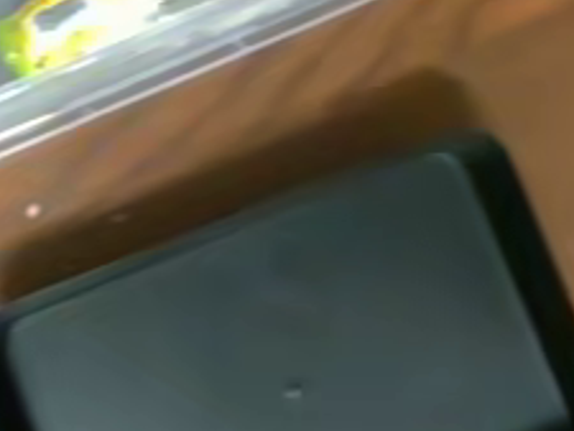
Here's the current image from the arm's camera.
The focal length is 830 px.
Q: Depth reading at pixel (167, 70)?
A: About 41.5 centimetres
Q: Depth reading at pixel (394, 24)?
A: About 43.1 centimetres
Q: Depth reading at pixel (485, 256)?
A: About 43.1 centimetres
Q: Depth reading at pixel (327, 65)?
A: About 42.6 centimetres
Q: Depth reading at pixel (151, 373)?
A: About 41.0 centimetres
